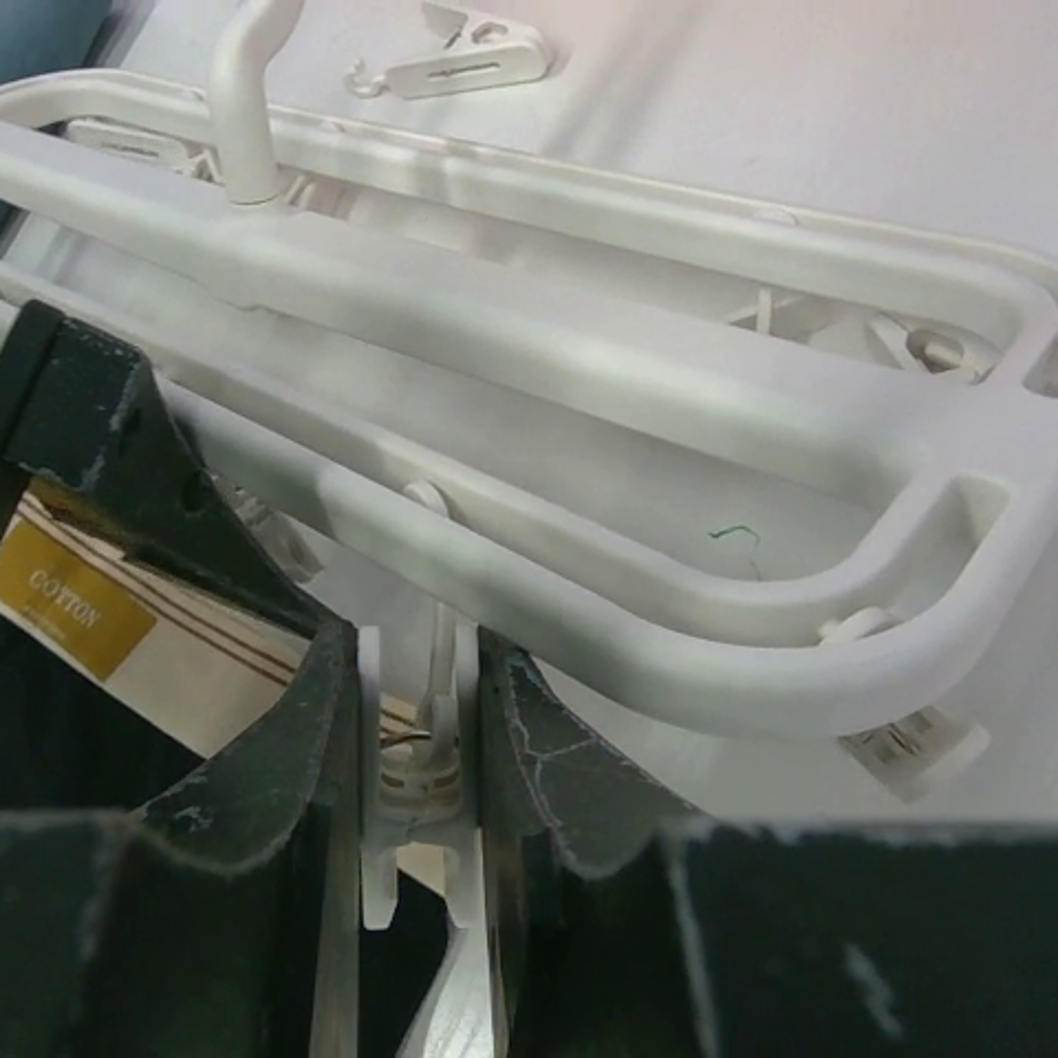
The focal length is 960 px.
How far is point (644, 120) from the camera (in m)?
0.27
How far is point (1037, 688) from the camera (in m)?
0.18
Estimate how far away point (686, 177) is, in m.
0.26
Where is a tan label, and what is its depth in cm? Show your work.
Location: (78, 607)
Endpoints: (40, 630), (91, 567)
Size in pixels = √((91 - 40)² + (630 - 567)²) = 81 px
True size ≈ 2.3 cm
Distance from the camera = focal length × true size / size in pixels = 960 × 2.3 / 81 = 27.3 cm
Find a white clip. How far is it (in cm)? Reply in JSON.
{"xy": [494, 54], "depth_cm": 29.3}
